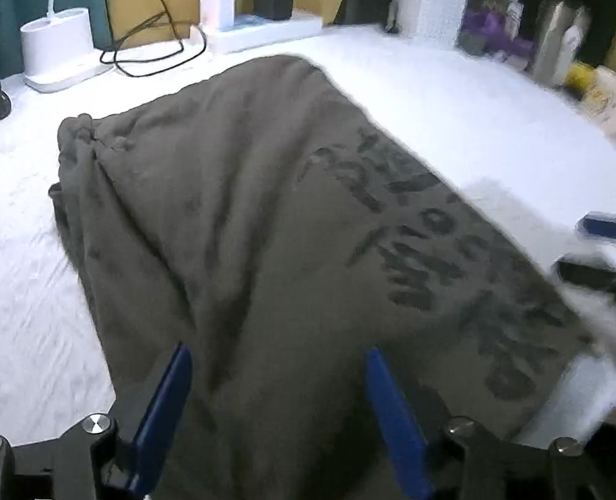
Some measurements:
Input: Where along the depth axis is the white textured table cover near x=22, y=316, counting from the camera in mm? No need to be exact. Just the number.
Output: 157
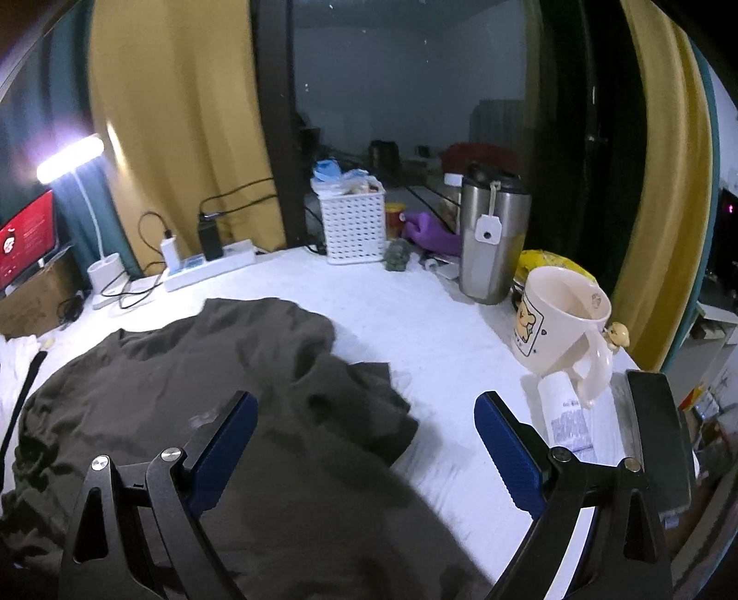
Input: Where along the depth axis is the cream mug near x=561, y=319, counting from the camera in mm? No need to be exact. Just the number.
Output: 200
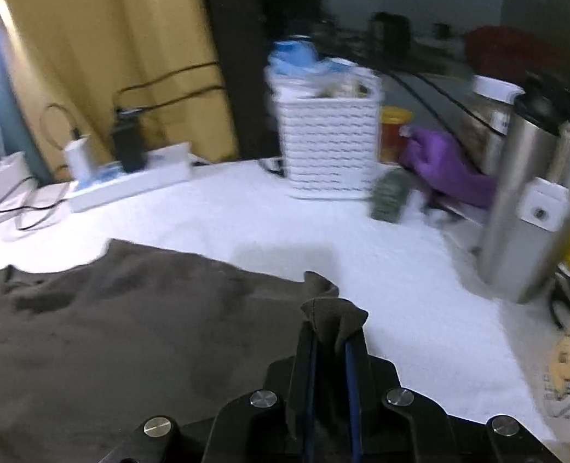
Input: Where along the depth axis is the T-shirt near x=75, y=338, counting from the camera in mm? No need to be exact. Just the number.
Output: 242
